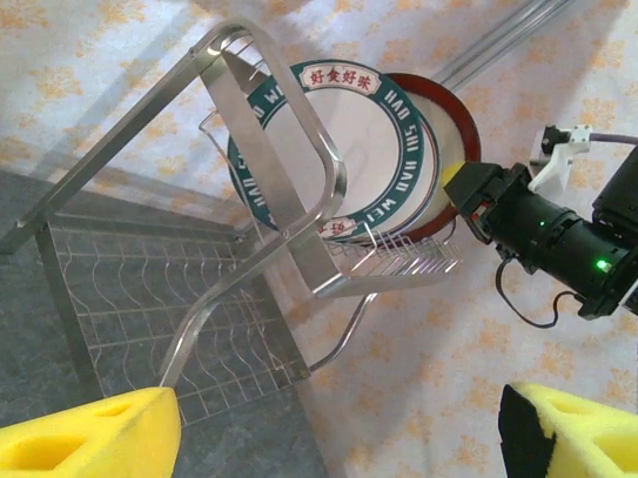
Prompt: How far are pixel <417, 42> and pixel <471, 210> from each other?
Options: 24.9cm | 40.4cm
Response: 40.4cm

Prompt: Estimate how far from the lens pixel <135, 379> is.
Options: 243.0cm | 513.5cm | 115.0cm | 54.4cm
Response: 54.4cm

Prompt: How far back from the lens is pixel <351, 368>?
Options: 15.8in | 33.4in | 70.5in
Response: 33.4in

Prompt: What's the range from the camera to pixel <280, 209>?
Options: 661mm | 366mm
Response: 366mm

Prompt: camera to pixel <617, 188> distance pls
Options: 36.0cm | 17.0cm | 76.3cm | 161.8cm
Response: 36.0cm

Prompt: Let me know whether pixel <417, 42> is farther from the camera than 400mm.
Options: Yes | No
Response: Yes

